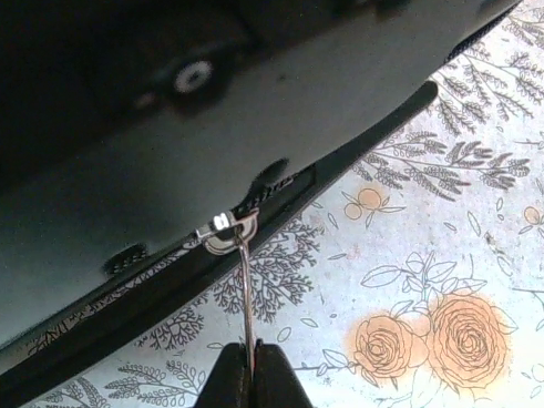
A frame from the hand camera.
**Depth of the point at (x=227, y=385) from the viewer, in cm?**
Roughly 7.0 centimetres.

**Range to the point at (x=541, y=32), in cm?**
Roughly 27.0 centimetres.

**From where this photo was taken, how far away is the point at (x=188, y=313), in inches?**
Roughly 6.8 inches.

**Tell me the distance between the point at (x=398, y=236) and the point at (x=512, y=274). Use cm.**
Roughly 6.0 centimetres.

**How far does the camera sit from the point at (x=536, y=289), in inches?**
Roughly 8.5 inches.

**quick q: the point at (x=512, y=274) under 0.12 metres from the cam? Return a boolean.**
False

